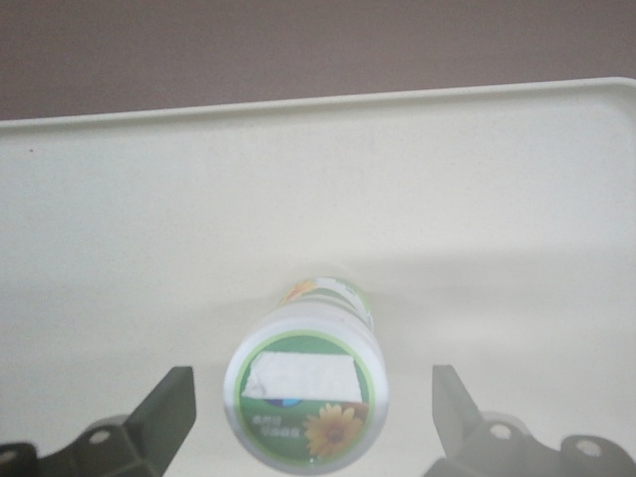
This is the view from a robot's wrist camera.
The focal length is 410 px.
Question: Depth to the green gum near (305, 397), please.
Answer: 12.7 cm

